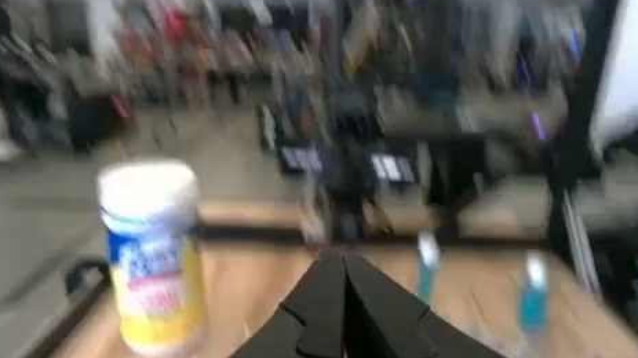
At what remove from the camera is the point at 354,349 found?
8.5 centimetres

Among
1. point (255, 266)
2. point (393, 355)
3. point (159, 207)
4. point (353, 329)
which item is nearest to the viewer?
point (393, 355)

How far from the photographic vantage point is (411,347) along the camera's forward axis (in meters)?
0.062

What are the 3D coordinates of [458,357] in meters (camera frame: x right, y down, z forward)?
(0.018, 0.024, 0.059)

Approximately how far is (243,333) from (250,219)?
0.230 m

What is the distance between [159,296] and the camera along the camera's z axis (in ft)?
1.473

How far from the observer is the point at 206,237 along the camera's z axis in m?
0.656

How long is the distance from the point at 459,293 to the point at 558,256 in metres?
0.191

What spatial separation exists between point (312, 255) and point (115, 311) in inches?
10.39

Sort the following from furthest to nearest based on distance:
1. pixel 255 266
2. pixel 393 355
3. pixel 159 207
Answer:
pixel 255 266
pixel 159 207
pixel 393 355

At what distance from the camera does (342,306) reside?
7.7 cm

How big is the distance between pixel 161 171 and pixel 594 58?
0.625m

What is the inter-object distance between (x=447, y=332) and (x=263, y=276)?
530 millimetres

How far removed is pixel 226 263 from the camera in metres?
0.596

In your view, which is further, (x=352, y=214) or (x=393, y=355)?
(x=352, y=214)

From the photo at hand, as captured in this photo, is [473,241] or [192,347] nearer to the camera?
[192,347]

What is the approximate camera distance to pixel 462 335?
0.066m

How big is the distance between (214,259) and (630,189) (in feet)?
2.473

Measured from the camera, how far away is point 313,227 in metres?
0.679

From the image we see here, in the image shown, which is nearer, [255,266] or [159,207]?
[159,207]

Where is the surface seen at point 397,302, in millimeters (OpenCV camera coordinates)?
(13, 21, 77)

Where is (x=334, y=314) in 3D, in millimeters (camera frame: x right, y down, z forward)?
(2, 22, 72)

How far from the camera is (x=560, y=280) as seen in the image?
0.594 m
